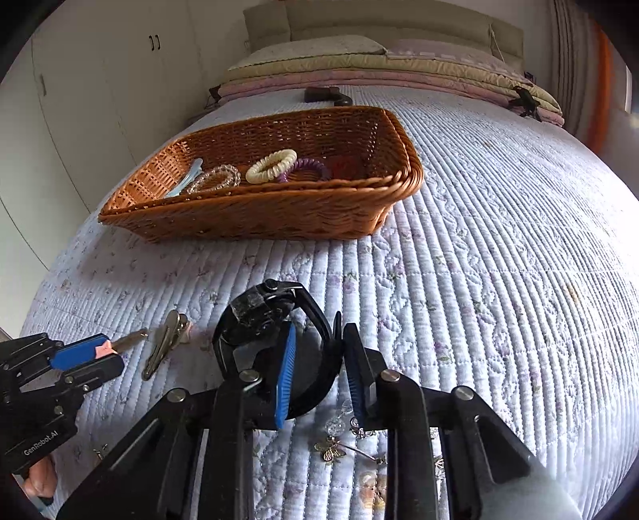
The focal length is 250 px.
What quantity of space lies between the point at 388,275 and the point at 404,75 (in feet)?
3.345

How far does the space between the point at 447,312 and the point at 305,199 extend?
10.9 centimetres

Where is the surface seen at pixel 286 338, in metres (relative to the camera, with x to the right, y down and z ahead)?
(-0.015, 0.032, 0.106)

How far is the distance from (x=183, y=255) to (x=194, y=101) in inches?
74.15

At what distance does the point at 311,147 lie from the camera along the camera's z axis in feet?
0.867

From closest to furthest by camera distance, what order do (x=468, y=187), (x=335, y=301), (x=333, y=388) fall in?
1. (x=333, y=388)
2. (x=335, y=301)
3. (x=468, y=187)

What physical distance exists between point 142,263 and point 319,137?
237 mm

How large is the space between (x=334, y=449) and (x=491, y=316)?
0.408 feet

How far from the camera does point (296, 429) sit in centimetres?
10.5

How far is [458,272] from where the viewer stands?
0.156m

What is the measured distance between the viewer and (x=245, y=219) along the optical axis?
0.541 ft

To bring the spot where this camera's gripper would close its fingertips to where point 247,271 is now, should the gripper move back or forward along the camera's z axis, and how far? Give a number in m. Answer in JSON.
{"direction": "forward", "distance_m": 0.047}

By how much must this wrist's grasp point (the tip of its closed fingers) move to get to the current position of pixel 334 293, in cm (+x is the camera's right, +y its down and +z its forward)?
(0.9, -1.9, 2.7)

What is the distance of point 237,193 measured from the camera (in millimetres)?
135

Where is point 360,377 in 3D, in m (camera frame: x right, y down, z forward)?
(0.015, 0.039, 0.080)

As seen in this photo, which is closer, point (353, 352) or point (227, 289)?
point (353, 352)

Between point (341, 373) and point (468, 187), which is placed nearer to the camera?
point (341, 373)

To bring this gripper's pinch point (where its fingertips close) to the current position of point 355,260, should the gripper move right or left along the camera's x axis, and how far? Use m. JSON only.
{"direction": "right", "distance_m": 0.025}

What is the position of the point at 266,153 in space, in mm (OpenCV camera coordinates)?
(-64, -138, 273)

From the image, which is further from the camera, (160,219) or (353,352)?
(160,219)

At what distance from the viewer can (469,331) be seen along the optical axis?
0.414 feet

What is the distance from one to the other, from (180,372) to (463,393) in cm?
15.3

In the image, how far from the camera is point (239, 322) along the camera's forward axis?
0.110 metres

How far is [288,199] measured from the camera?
4.99 inches

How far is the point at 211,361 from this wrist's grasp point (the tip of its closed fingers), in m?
0.071

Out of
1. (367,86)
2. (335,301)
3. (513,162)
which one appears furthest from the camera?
(367,86)

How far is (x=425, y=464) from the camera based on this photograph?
0.132ft
